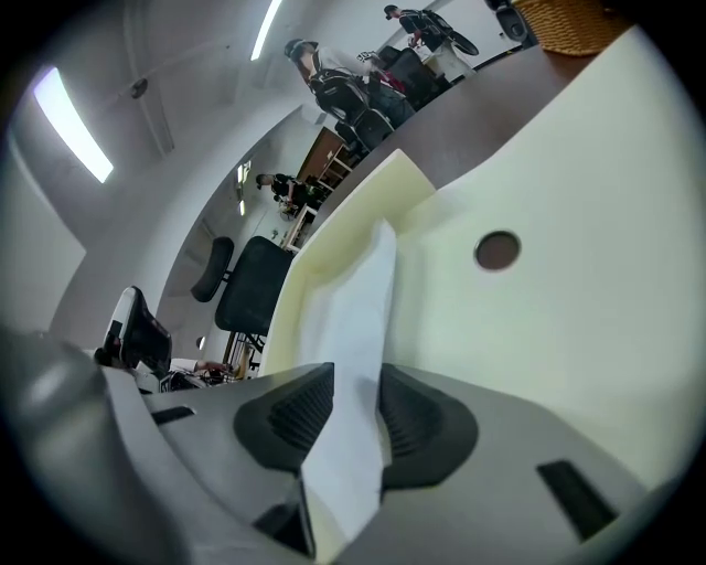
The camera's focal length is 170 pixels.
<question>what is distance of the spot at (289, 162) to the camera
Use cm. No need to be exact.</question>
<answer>475 cm</answer>
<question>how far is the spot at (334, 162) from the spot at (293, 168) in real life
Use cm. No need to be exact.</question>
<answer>155 cm</answer>
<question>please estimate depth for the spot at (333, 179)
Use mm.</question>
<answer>5293 mm</answer>
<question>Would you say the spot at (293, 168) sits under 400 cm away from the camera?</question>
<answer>no</answer>
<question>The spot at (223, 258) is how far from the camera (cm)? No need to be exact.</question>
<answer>71 cm</answer>
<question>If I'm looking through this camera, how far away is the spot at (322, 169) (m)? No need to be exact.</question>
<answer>4.86 m</answer>
